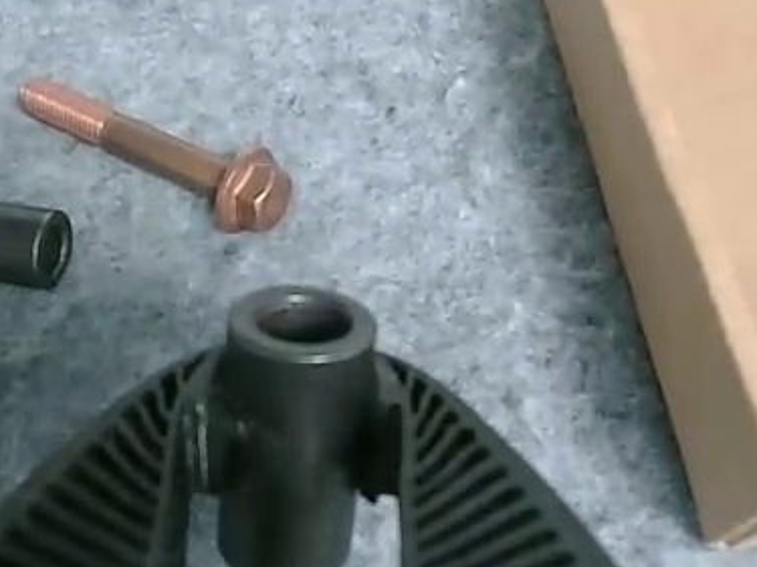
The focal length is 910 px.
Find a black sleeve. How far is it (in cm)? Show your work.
Pixel: (291, 467)
Endpoints: (193, 428), (378, 444)
Size in pixels = sqrt((378 - 193)**2 + (444 - 428)**2) = 186 px
Physical size ~ 2.5 cm
Depth = focal length * physical size / size in pixels = 910 * 2.5 / 186 = 12.2 cm
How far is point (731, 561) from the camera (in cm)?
16.7
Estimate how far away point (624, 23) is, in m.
0.180
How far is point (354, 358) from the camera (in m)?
0.114
